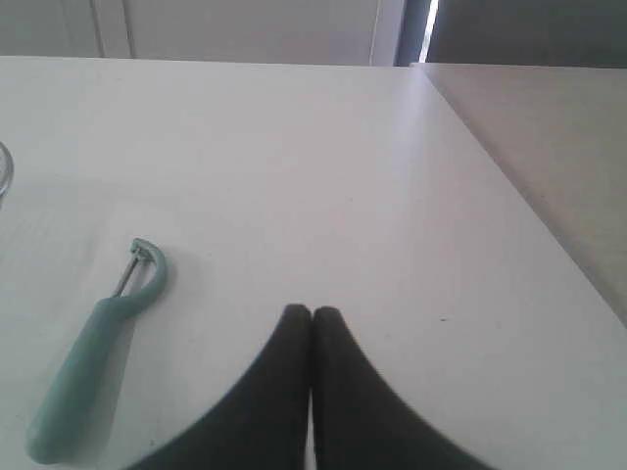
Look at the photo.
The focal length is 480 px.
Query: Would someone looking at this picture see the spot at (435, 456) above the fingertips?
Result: No.
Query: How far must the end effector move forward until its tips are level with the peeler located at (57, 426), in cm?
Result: Close to 8.3 centimeters.
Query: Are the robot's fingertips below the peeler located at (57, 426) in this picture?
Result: No.
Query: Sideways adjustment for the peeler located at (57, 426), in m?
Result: 0.120 meters left, more or less.
